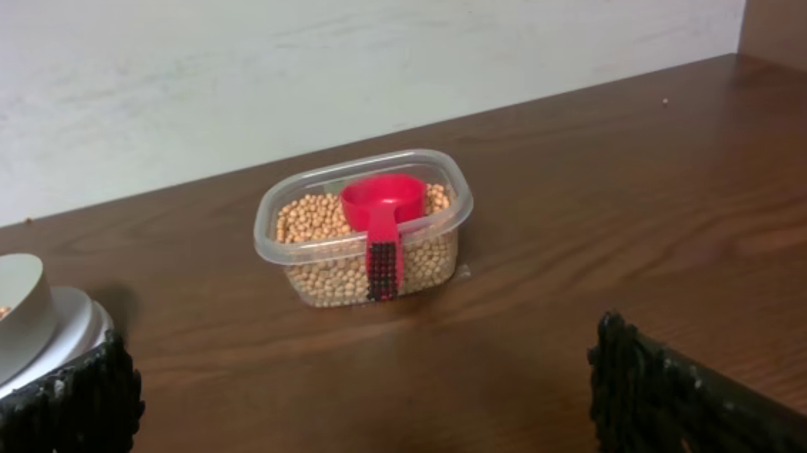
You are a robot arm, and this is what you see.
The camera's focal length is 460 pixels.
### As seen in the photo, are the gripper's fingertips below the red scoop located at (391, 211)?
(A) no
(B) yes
B

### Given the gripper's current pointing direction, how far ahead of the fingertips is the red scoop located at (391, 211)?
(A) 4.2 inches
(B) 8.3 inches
B

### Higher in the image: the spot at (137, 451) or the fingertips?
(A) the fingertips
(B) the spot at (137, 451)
A

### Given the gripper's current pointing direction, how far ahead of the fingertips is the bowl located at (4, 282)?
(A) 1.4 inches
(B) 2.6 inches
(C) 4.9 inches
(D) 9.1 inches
D

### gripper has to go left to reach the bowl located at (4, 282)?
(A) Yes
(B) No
A

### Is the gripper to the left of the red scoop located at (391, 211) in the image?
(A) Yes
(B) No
A

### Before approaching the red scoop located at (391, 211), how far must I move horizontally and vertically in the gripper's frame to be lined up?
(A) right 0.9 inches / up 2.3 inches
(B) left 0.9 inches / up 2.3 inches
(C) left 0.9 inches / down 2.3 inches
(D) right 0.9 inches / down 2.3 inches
D

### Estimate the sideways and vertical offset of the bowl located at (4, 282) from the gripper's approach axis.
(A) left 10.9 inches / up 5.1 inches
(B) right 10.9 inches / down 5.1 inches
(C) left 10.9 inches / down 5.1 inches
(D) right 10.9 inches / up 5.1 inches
C

